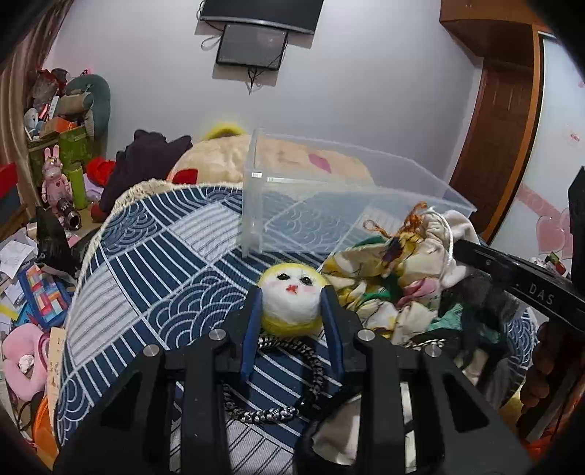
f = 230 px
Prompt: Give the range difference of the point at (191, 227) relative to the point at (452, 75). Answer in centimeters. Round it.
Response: About -104 cm

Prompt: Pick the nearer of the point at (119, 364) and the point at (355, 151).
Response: The point at (119, 364)

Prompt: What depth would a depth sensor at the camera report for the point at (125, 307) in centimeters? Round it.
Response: About 13 cm

